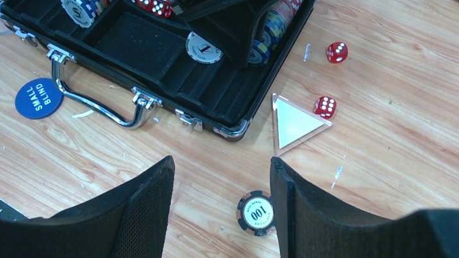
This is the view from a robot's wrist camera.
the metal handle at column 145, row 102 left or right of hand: left
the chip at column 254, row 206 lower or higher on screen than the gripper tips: lower
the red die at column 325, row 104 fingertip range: 16.8cm
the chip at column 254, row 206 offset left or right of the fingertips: right: 2.4cm
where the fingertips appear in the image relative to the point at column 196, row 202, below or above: above
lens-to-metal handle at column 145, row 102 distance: 25.8cm
